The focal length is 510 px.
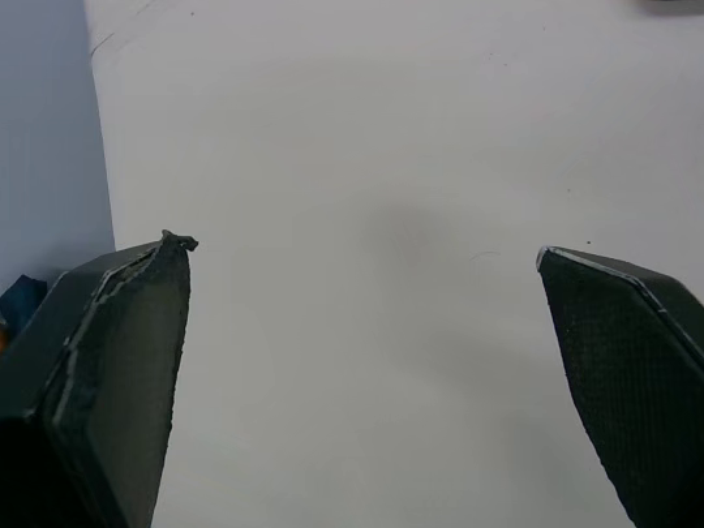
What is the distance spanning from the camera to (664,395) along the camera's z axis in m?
0.07

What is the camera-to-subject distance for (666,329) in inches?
2.63

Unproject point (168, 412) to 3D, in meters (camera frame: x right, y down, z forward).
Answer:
(-0.030, 0.024, 0.081)

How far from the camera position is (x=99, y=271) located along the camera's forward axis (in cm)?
6.9

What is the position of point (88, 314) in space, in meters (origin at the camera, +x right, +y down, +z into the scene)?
(-0.032, 0.006, 0.061)

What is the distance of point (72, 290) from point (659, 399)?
7.8 centimetres

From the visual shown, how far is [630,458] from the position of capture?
73 mm

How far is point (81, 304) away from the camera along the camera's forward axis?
2.46 inches

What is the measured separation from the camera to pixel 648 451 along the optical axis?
69mm

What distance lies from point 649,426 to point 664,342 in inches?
0.48

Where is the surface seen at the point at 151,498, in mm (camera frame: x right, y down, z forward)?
(-29, 33, 70)

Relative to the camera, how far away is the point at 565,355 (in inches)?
3.67

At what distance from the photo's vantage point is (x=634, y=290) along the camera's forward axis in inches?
2.90

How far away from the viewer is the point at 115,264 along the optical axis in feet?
0.24
